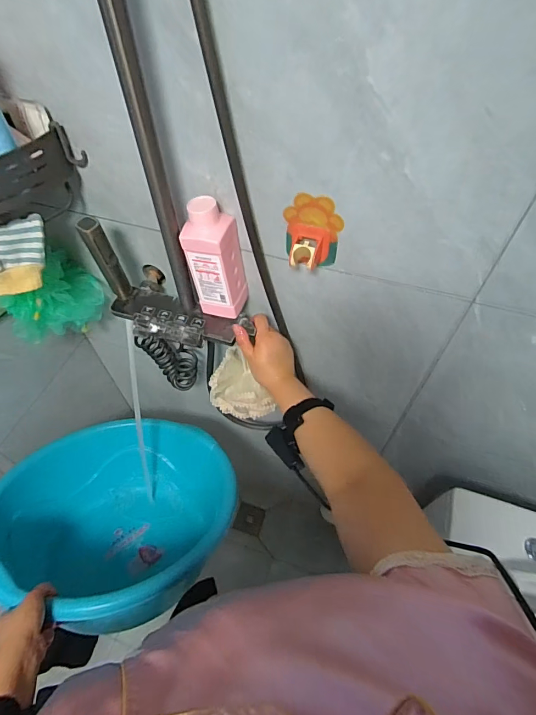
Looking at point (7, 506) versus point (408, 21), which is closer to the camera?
point (408, 21)

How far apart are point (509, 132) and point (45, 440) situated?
1.024 meters

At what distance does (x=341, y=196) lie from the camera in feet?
1.566

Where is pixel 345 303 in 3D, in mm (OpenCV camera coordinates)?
(123, -86, 620)

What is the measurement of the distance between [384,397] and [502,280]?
1.142ft

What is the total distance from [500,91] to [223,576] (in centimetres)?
151.2

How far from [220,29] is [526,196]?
35.0 cm

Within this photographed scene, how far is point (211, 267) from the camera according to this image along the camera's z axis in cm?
55.6

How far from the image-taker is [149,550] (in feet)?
2.756

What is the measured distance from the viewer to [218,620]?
0.996 ft

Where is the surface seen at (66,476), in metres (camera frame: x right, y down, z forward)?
(-0.459, 0.270, 0.885)

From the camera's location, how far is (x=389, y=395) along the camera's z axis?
77.2 centimetres

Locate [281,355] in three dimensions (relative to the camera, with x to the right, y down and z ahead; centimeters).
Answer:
(2.1, -0.3, 62.0)

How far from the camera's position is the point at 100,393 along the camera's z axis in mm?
1070

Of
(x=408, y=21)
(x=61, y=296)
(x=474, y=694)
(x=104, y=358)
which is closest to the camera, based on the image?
(x=474, y=694)

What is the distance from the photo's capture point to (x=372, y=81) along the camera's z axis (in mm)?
375

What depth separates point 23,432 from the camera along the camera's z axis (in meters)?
0.874

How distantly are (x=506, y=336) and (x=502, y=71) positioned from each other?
347mm

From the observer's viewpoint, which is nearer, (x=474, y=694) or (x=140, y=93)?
(x=474, y=694)

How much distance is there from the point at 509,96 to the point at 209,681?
51.9cm

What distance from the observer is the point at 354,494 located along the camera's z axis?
0.446 m

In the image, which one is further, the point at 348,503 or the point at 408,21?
the point at 348,503

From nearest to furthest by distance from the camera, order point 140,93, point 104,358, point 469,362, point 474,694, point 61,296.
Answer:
point 474,694 < point 140,93 < point 469,362 < point 61,296 < point 104,358
